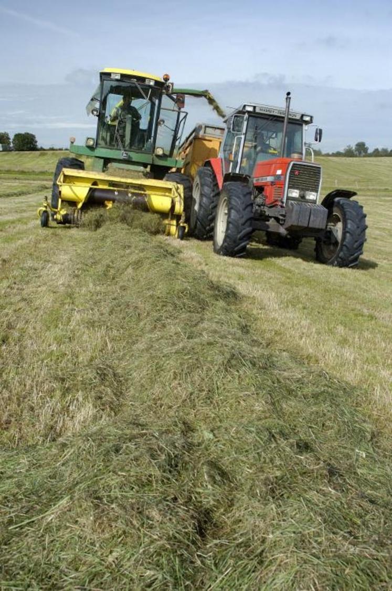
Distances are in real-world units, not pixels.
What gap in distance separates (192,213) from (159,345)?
6.98 metres

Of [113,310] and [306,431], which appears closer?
[306,431]

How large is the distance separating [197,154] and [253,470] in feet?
37.5

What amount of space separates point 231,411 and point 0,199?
1568 centimetres

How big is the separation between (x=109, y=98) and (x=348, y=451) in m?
9.90

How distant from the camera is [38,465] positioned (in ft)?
7.69

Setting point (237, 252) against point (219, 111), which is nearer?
point (237, 252)

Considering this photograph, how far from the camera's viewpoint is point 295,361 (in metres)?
3.91

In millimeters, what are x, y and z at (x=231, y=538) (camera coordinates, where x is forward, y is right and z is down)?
(1943, 132, 900)

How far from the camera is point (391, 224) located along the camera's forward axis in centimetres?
1986

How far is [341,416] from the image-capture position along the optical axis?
3.02m

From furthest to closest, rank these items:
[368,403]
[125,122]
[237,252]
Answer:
[125,122], [237,252], [368,403]

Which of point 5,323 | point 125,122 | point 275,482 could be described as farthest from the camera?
point 125,122

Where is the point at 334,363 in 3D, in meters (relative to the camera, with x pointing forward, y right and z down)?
(4.11, 1.08, 0.53)

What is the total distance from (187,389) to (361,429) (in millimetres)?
1008

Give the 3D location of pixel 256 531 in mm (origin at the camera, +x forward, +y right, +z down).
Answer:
(1934, 224, 870)

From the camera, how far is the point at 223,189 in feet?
28.7

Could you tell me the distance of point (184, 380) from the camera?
3.13 meters

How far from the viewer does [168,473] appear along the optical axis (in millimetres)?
2189

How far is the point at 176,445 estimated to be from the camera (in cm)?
240

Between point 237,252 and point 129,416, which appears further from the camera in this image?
point 237,252

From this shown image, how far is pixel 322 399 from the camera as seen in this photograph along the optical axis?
321 cm

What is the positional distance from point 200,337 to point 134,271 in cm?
241
